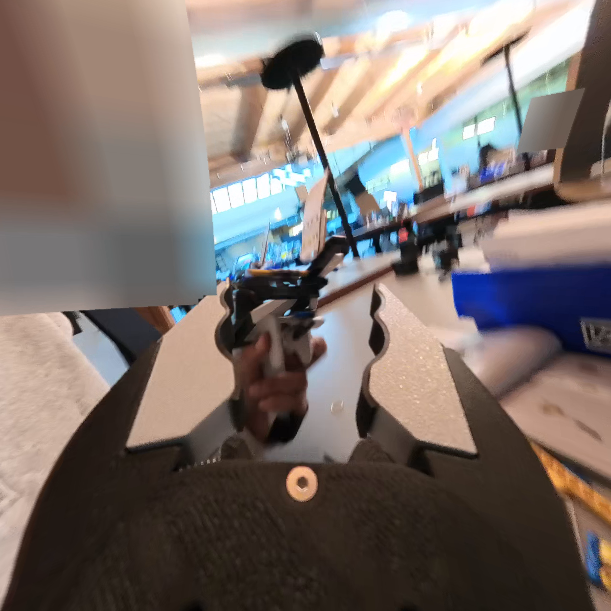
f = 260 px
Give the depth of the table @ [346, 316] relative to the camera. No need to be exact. ~67 centimeters
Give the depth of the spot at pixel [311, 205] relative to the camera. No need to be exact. ~149 centimeters
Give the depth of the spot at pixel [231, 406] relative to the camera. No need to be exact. ~7 centimeters
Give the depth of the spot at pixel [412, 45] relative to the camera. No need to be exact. ~379 centimeters
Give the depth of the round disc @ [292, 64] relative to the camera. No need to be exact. ~152 centimeters
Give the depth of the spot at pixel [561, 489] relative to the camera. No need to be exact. ~17 centimeters
